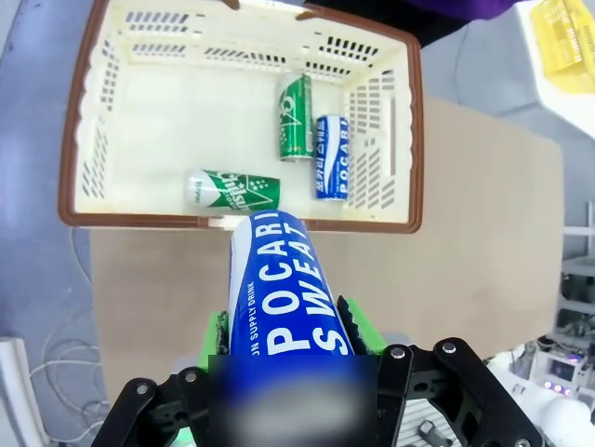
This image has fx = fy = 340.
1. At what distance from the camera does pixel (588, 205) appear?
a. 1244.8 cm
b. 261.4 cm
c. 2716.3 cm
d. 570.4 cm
b
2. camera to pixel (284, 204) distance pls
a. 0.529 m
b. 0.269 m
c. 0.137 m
a
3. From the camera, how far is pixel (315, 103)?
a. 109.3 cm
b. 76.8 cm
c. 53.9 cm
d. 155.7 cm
c
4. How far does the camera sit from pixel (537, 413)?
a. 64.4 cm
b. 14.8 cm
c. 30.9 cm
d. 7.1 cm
a
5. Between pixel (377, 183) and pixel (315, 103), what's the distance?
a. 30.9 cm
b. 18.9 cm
b
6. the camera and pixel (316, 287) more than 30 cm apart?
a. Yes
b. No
b
